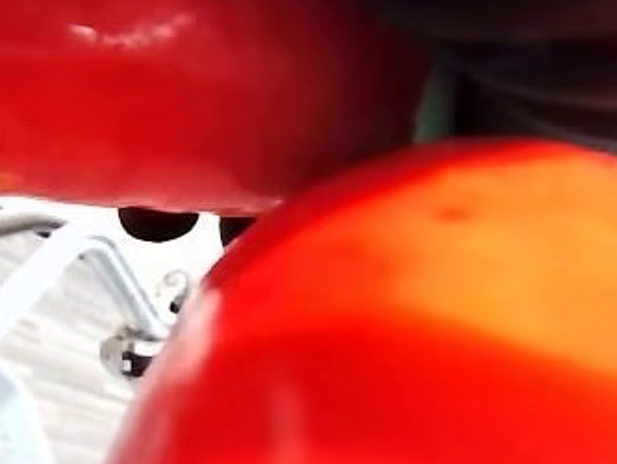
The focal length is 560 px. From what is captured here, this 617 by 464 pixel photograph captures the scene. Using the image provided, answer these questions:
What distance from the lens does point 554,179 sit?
2.71 inches

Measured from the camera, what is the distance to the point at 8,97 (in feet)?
0.19

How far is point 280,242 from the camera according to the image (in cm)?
7.5

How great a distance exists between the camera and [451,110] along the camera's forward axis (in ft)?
0.28

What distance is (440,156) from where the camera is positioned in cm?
7.2

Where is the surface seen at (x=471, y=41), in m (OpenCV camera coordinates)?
(0.018, -0.022, 0.068)

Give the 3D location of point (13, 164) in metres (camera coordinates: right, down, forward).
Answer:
(-0.036, -0.008, 0.064)

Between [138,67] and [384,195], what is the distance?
0.114 feet

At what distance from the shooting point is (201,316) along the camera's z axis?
74 millimetres

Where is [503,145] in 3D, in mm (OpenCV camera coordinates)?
(23, -11, 73)

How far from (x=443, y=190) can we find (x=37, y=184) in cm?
5.1

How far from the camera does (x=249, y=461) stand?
58 millimetres

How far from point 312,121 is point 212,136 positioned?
1.3cm

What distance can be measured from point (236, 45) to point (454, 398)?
4.5cm

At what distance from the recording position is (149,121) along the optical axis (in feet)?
0.22

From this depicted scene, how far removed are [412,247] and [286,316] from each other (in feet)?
0.06

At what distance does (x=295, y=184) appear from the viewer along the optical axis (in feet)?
0.26
